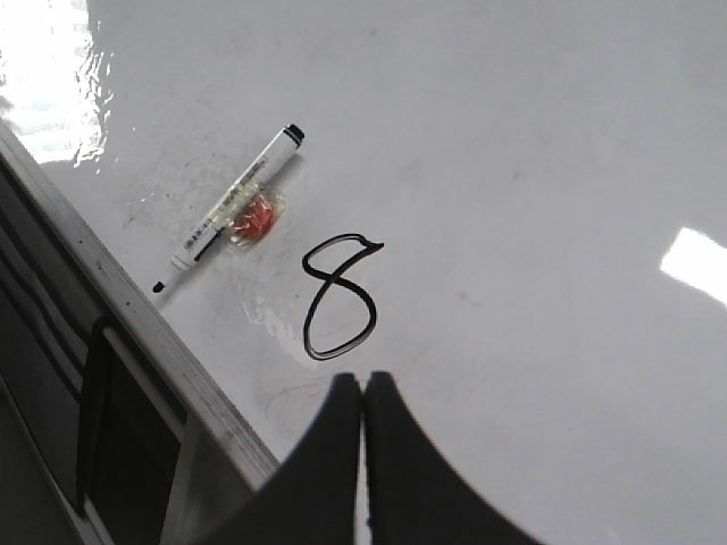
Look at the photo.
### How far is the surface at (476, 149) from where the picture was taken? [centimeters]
33.6

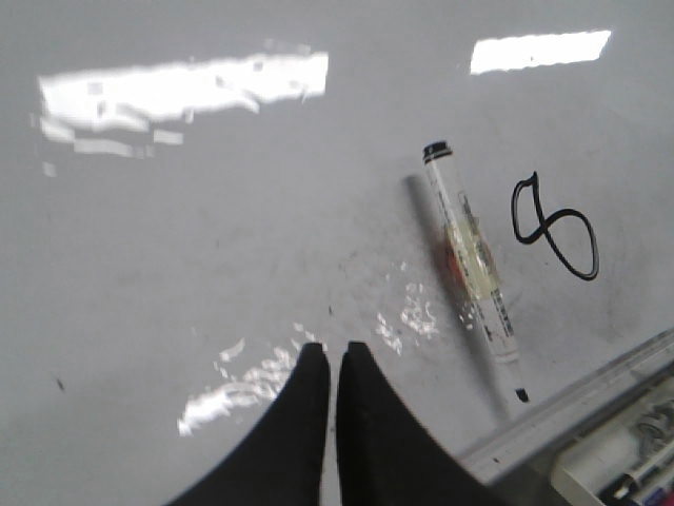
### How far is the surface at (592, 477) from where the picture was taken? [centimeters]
44.8

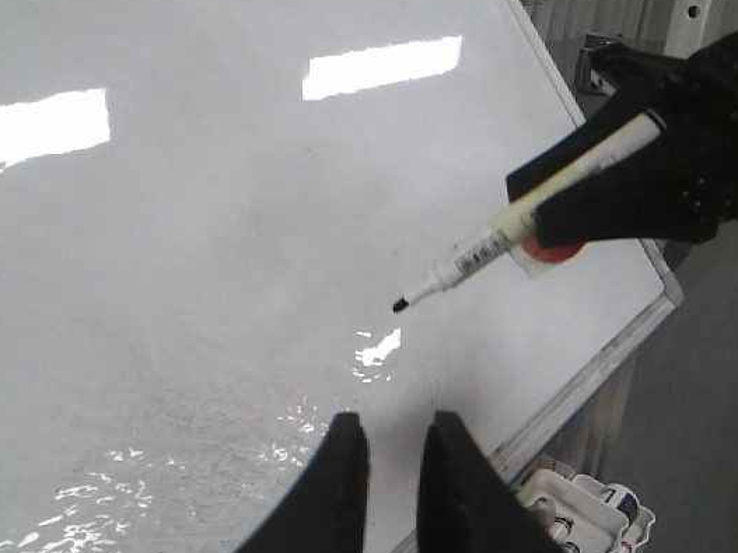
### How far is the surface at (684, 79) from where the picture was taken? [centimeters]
27.7

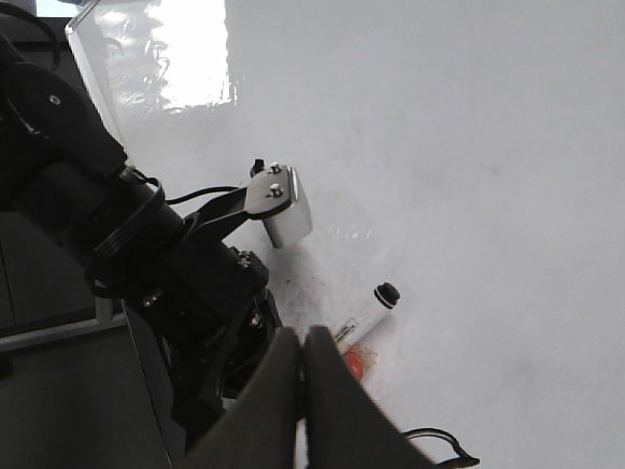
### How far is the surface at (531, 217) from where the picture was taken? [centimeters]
31.7

